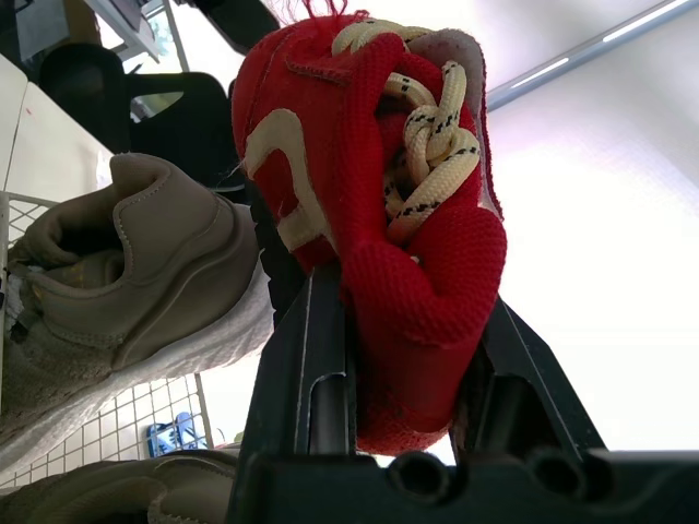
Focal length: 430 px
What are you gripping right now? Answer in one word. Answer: Shoe
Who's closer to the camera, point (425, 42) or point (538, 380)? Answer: Point (538, 380)
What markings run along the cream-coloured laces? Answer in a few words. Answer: Small black flecks
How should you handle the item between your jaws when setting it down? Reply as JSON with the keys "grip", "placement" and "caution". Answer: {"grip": "firm but gentle, since the fabric is soft and squashes", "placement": "lower it sole-down before opening the jaws", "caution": "keep the laces from snagging"}
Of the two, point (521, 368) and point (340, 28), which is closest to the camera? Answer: Point (521, 368)
